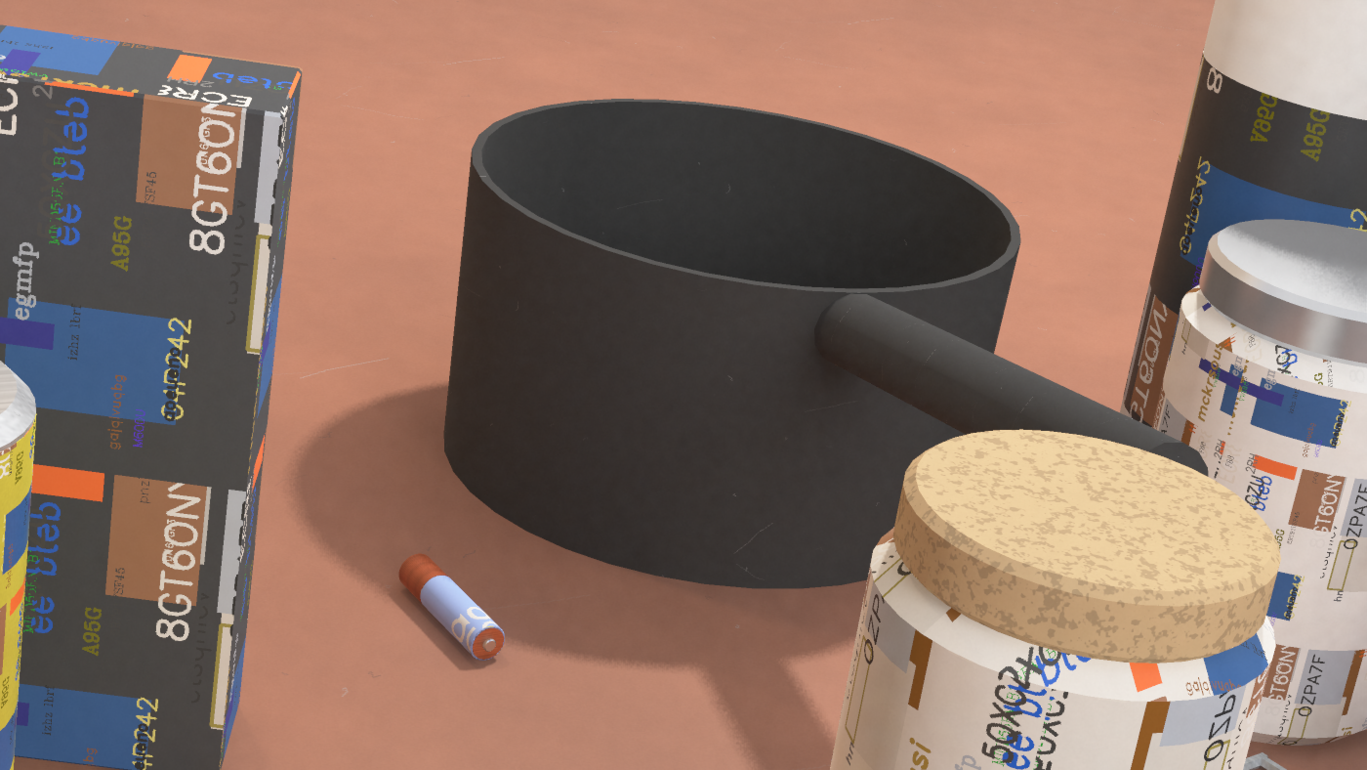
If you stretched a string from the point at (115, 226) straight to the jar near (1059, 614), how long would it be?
0.234 meters
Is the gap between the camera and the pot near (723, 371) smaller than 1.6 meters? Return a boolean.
true
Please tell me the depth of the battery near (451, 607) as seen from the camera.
0.734 meters
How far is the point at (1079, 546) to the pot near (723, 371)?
0.270 meters
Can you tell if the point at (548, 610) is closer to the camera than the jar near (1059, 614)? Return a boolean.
false
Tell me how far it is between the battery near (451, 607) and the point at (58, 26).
0.557 meters
